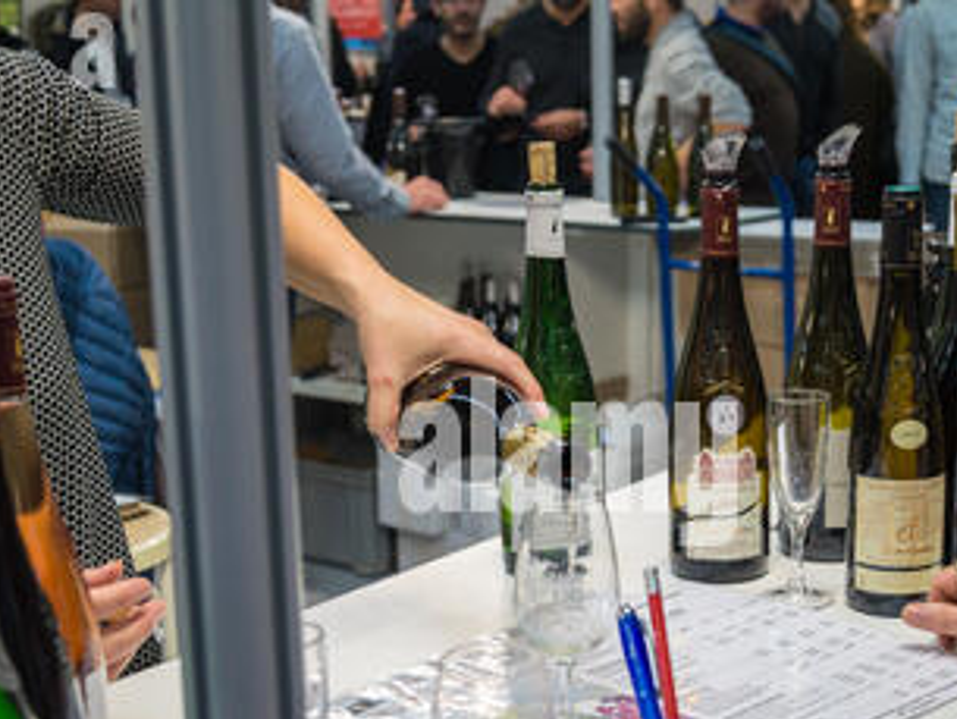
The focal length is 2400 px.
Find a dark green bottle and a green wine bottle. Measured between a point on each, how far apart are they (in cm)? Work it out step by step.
Dark green bottle: pixel (833, 340), depth ≈ 182.7 cm
Green wine bottle: pixel (720, 406), depth ≈ 175.8 cm
Gap across the image ≈ 10.4 cm
Depth gap = 182.7 − 175.8 = 6.9 cm
Straight-line distance = √(gap across the image² + depth gap²) = √(10.4² + 6.9²) = 12.5 cm
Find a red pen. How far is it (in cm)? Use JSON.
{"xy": [663, 657], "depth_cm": 134.5}
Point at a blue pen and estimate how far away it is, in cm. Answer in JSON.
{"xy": [641, 676], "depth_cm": 129.5}
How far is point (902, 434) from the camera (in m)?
1.622
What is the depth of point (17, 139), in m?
1.748
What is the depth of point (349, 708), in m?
1.462
